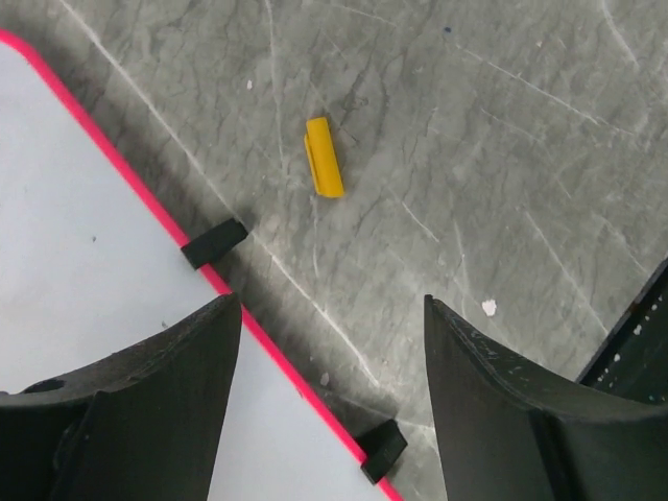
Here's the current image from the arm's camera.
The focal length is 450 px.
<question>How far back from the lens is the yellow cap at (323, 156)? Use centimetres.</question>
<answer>23.5 centimeters.</answer>
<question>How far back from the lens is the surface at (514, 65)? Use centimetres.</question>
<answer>23.2 centimeters.</answer>
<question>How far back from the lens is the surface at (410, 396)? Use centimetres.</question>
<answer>27.3 centimeters.</answer>
